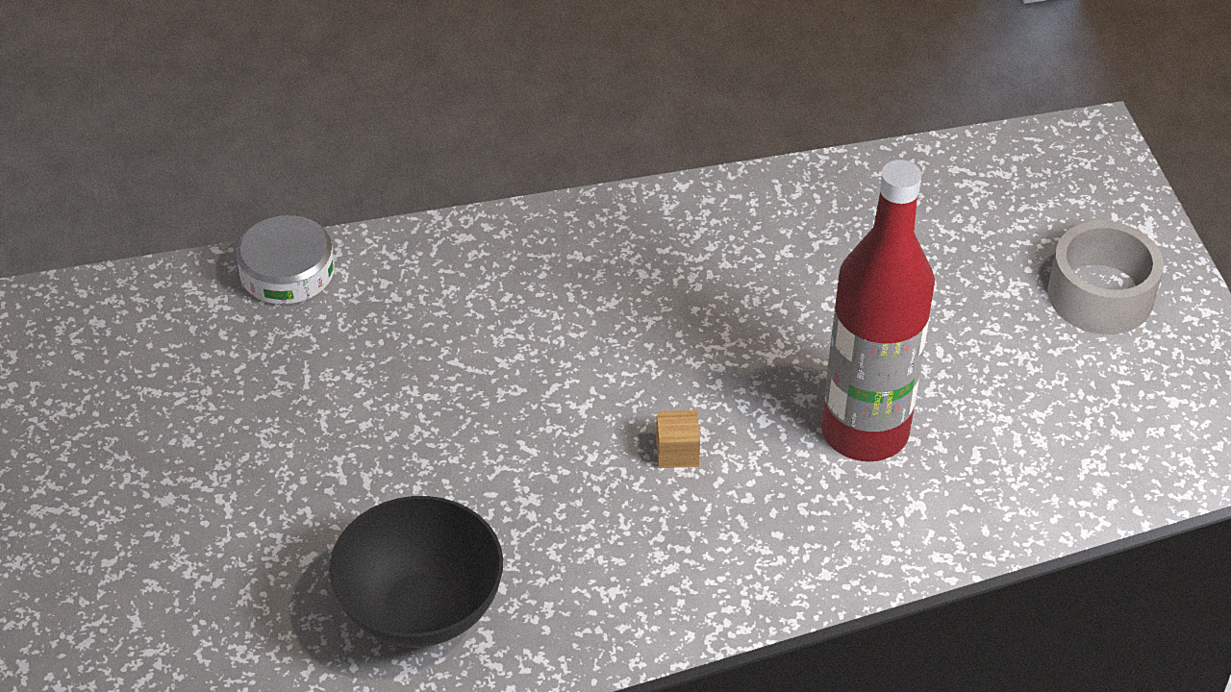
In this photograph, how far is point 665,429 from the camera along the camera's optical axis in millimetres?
1901

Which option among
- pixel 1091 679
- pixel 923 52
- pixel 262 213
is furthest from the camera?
pixel 923 52

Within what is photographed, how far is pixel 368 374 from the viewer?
6.508 feet

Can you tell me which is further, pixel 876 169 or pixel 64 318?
pixel 876 169

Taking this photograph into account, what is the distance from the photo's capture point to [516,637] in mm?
1802

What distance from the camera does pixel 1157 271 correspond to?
2.007m

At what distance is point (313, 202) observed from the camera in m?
3.206

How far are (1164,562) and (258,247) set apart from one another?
0.984 m

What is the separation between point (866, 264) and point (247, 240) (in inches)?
23.14

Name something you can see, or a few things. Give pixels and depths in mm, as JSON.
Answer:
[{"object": "can", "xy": [285, 259], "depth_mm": 2026}, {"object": "bottle", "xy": [879, 328], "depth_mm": 1799}]

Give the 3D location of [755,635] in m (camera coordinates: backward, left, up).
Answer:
(-1.806, -0.111, -0.230)

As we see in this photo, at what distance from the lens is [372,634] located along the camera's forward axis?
1756 millimetres

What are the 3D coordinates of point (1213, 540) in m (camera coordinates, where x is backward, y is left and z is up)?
(-1.316, -0.345, -0.112)

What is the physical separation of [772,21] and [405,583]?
1825mm

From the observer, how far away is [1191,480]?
1.914m

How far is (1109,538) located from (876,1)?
5.819 ft

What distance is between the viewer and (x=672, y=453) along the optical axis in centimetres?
190.3

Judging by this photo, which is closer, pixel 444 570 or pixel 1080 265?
pixel 444 570
